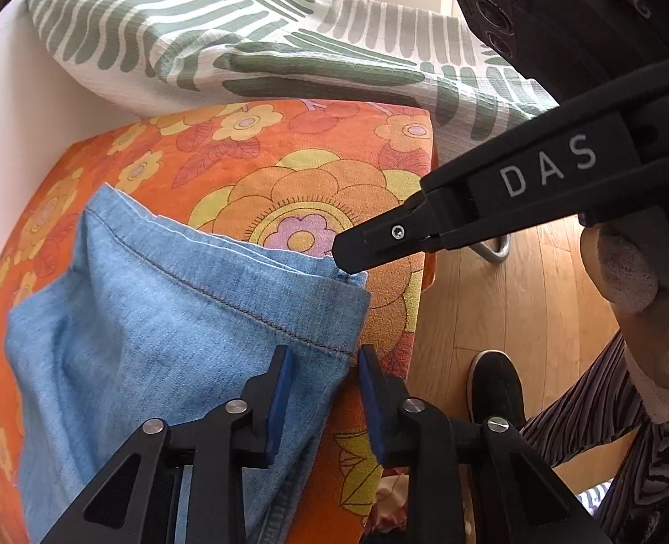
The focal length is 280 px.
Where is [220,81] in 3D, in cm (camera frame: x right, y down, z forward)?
(-13.6, -23.5, 26.2)

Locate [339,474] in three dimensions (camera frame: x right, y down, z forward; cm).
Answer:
(0.3, 9.0, 10.1)

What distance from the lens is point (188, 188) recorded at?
0.19m

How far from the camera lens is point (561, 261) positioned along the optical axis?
1.722 feet

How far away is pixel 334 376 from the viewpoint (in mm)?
115

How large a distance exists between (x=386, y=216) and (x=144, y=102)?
39.3 cm

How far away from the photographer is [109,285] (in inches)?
5.05

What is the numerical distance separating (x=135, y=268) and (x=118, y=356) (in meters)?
0.06

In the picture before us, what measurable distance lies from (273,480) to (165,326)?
0.09 metres

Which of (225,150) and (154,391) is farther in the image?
(225,150)

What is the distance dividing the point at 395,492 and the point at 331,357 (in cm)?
40.0

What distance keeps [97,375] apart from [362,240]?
0.17 m

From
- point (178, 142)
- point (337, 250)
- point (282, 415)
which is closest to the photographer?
point (282, 415)

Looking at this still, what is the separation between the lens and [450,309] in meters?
0.50

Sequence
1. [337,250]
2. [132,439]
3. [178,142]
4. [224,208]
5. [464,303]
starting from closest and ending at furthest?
[132,439] < [337,250] < [224,208] < [178,142] < [464,303]

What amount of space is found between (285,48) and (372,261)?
301 mm

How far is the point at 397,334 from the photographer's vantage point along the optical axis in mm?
130

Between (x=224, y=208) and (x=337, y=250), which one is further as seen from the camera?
(x=224, y=208)

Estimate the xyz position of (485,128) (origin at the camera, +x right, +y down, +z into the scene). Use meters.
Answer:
(0.157, -0.150, 0.231)

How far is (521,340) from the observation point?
1.488 ft

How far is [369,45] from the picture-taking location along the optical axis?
0.44m

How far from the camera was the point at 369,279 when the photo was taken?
145 mm
